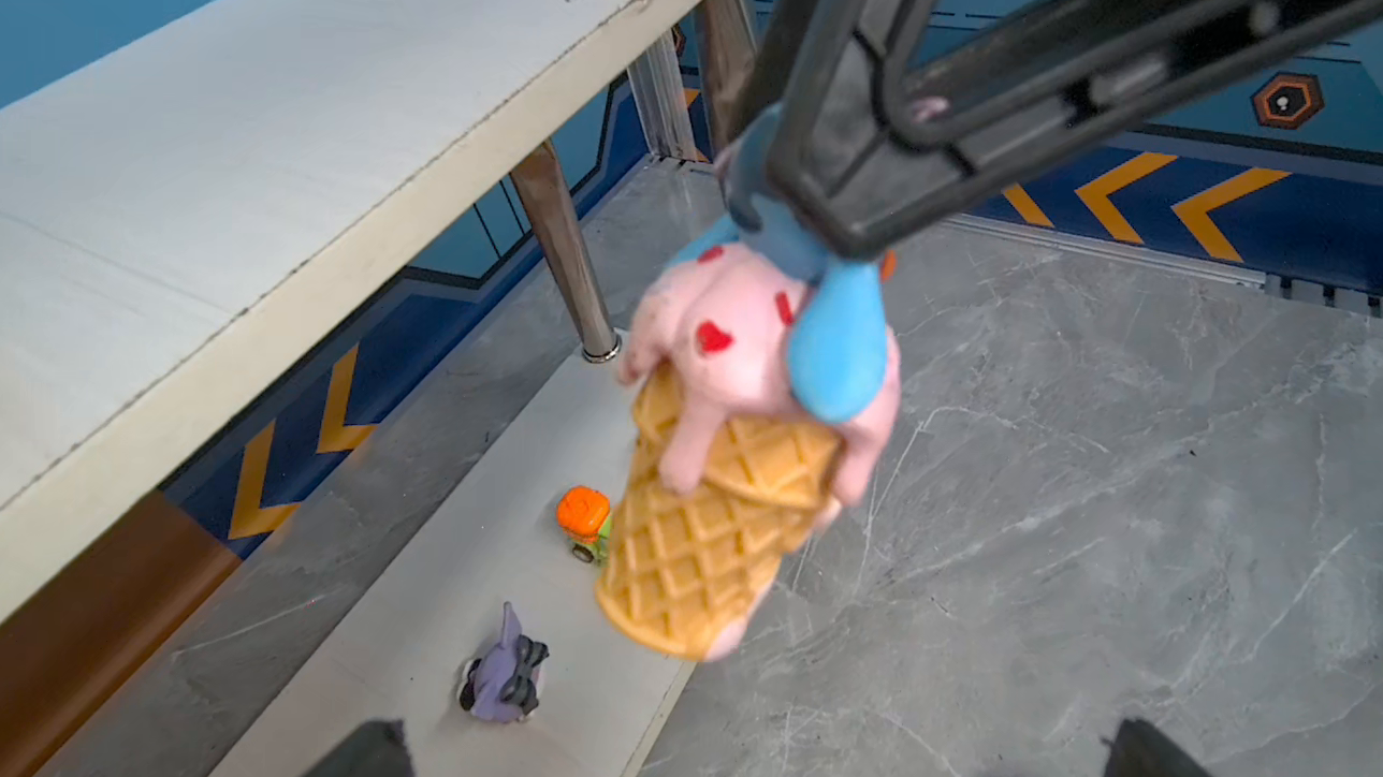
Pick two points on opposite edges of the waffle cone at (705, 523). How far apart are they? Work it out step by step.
True size ≈ 2.3 cm
Edge pixels: (626, 493), (786, 554)
Apparent size = √((786 - 626)² + (554 - 493)²) = 171 px
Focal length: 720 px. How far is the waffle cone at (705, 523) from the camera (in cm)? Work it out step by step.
Distance from the camera = focal length · true size / apparent size = 720 · 2.3 / 171 = 9.7 cm
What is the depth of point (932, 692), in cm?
41.5
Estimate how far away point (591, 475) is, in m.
0.468
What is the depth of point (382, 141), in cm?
18.8
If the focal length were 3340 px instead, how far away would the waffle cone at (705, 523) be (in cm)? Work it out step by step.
Distance from the camera = focal length · true size / apparent size = 3340 · 2.3 / 171 = 44.9 cm
